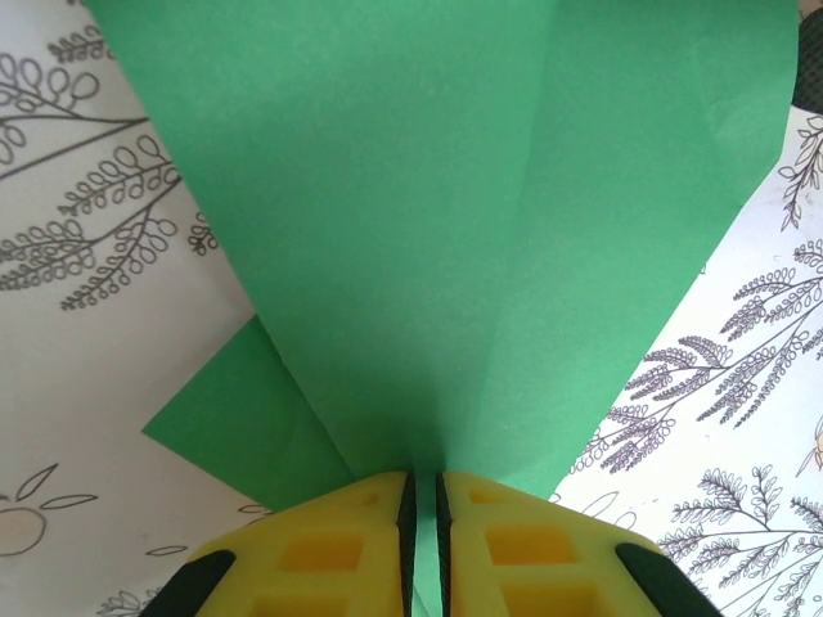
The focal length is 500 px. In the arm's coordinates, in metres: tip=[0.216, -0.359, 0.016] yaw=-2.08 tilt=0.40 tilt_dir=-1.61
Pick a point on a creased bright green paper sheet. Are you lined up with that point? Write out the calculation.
Creased bright green paper sheet: pixel (464, 202)
Spot straight below the gripper: (421, 485)
Gap right in the image ≈ 0.006 m
Gap up in the image ≈ 0.054 m
Image right, in the arm's axes = (cos(yaw), sin(yaw)) = (cos(-2.08), sin(-2.08)) = (-0.487, -0.873)
Image up, in the arm's axes = (-sin(yaw), cos(yaw)) = (0.873, -0.487)
Move = gap right × image right + gap up × image up = 0.006 × (-0.487, -0.873) + 0.054 × (0.873, -0.487) = (0.044, -0.032) m
New position = tip + move = (0.216, -0.359) + (0.044, -0.032) = (0.260, -0.391) m
Distance to move = √(0.044² + (-0.032)²) = 0.054 m
Lined up (within 0.02 m)? 0.054 ≥ 0.02, so no
